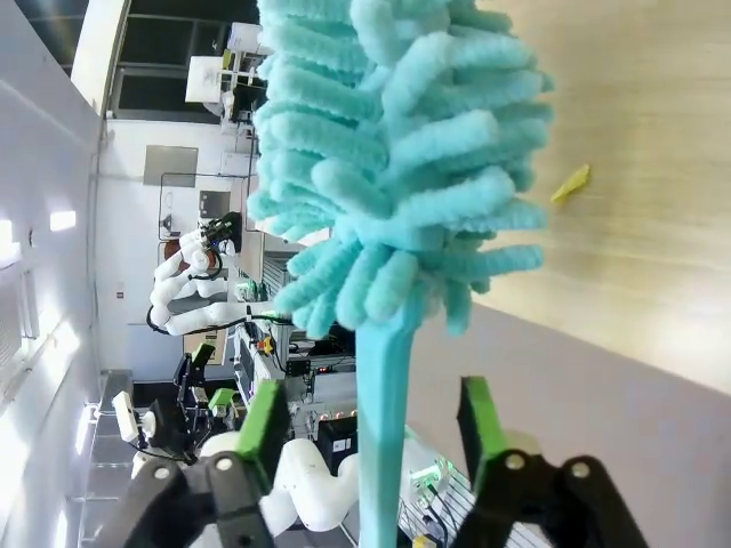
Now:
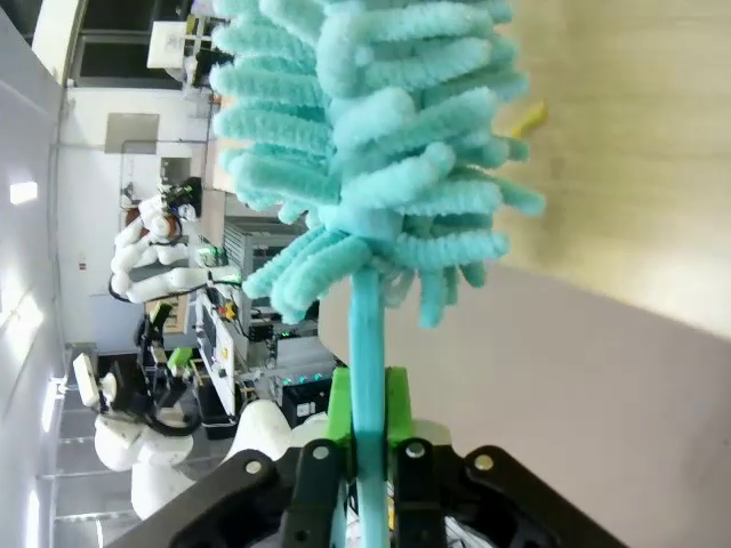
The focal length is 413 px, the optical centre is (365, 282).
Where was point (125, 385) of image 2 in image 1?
[164, 423]
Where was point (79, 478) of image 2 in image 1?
[110, 502]
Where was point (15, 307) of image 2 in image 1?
[52, 331]
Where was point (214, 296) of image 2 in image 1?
[252, 330]
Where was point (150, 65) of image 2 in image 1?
[188, 99]
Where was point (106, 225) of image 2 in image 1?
[145, 256]
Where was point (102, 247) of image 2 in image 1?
[140, 276]
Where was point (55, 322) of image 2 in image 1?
[91, 349]
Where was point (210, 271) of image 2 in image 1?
[249, 305]
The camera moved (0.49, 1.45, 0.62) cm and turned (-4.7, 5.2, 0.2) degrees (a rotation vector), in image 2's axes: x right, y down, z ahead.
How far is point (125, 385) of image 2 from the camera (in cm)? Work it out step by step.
Match in image 1: (164, 423)
Lens distortion: too large to triangulate
Depth ≈ 52.0 cm
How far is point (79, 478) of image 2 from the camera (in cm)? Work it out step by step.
Match in image 1: (110, 502)
Lens distortion: too large to triangulate
Depth ≈ 312.7 cm
